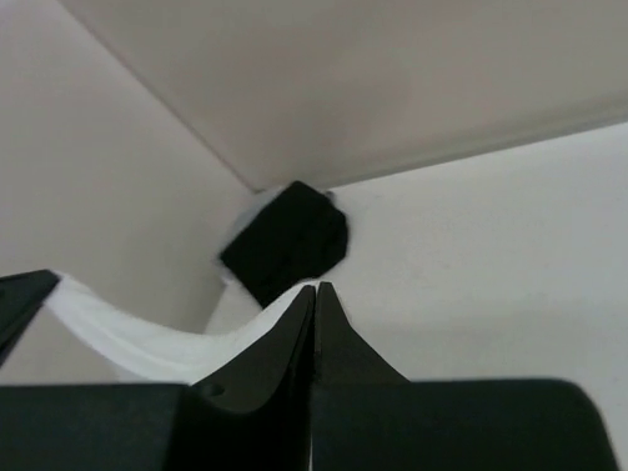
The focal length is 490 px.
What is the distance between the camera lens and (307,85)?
2.556 feet

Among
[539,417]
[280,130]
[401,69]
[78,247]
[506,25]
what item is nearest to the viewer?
[539,417]

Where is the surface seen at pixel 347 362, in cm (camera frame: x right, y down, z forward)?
(0.6, 2.3, 8.8)

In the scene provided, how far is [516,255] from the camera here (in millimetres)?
585

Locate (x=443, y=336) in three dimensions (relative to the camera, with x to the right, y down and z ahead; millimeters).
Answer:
(155, 121, 580)

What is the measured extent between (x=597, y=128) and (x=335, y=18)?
1.234 feet

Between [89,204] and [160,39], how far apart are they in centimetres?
29.7

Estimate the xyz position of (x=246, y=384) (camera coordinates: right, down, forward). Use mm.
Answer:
(-11, 24, 78)

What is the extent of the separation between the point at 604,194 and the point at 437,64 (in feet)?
0.896

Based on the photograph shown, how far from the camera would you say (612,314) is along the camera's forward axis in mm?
474

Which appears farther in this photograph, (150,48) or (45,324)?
(150,48)

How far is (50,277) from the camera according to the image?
1.195ft

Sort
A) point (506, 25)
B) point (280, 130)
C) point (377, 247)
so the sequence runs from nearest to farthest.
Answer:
point (506, 25) → point (377, 247) → point (280, 130)

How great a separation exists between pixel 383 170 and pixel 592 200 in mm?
380

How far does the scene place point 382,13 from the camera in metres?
0.624

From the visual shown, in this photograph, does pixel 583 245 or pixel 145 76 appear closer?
pixel 583 245

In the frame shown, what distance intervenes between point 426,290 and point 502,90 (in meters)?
0.293

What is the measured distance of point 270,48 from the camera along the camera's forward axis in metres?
0.741

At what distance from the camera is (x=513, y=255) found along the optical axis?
58.6cm

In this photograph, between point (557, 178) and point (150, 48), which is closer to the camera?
point (557, 178)

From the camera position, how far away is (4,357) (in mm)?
356

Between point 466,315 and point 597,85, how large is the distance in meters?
0.338

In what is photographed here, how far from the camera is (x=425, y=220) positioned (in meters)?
0.717
